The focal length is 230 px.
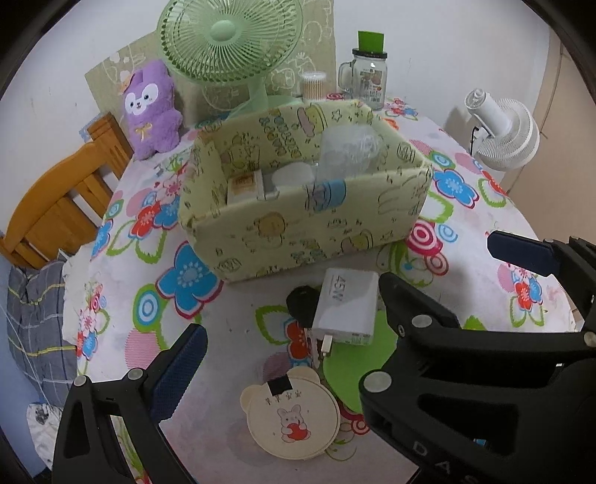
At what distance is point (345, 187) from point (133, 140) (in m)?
0.486

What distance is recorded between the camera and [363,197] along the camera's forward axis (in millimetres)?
149

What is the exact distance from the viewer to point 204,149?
0.206 metres

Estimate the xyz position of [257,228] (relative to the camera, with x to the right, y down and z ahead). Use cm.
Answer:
(-2.9, -2.1, 14.9)

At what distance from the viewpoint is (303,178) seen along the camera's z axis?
0.811 feet

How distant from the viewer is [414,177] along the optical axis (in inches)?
5.71

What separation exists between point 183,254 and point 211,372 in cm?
13.9

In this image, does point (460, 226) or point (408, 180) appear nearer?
point (408, 180)

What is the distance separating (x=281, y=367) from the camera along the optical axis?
177mm

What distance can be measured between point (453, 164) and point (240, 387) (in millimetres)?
430

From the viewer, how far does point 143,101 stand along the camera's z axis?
292 mm

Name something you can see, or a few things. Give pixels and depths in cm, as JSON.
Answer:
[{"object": "bear-shaped disc", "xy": [291, 417], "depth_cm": 14.7}]

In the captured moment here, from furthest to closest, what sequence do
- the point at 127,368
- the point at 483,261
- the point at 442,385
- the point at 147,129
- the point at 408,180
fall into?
the point at 147,129 → the point at 483,261 → the point at 127,368 → the point at 408,180 → the point at 442,385

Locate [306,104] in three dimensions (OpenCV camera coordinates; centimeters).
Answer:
(0.6, -17.7, 21.6)

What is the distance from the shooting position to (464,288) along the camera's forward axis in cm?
19.3

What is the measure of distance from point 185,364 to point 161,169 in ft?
1.326

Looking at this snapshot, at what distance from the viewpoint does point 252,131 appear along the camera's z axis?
22.7 centimetres

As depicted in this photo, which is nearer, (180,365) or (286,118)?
(180,365)
